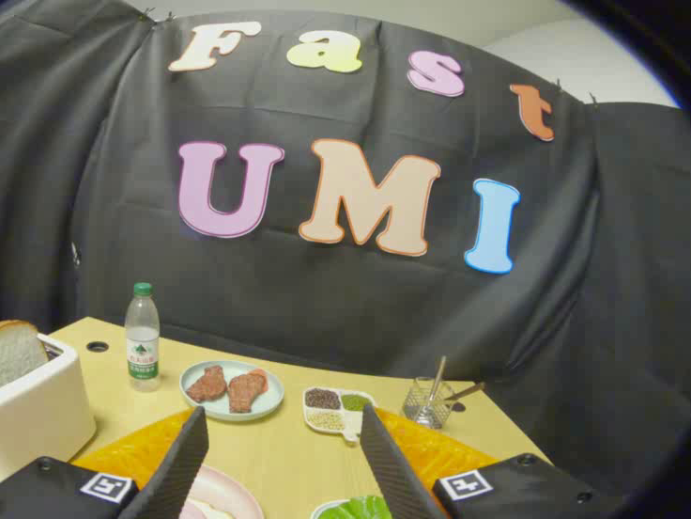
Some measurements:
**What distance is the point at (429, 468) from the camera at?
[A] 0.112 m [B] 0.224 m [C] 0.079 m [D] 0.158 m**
[C] 0.079 m

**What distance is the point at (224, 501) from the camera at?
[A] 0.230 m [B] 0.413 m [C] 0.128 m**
[A] 0.230 m

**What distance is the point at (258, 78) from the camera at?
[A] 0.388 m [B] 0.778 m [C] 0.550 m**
[B] 0.778 m

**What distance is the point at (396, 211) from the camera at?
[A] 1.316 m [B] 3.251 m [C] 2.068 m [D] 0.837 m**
[D] 0.837 m

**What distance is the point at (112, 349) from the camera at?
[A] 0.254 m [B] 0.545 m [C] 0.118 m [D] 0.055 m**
[B] 0.545 m

